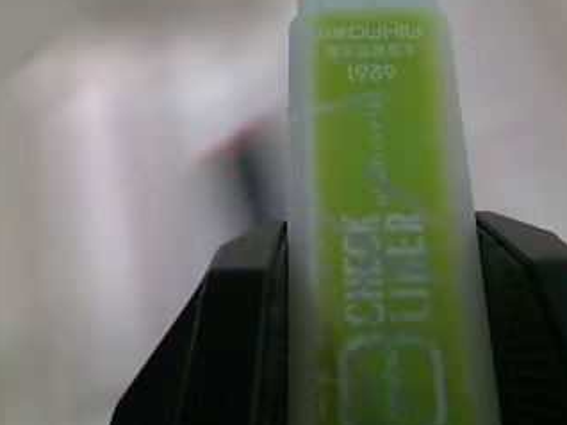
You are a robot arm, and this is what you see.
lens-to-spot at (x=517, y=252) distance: 3 inches
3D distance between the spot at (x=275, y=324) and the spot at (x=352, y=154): 1 inch
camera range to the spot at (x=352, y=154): 4 inches
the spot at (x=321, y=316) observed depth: 3 inches
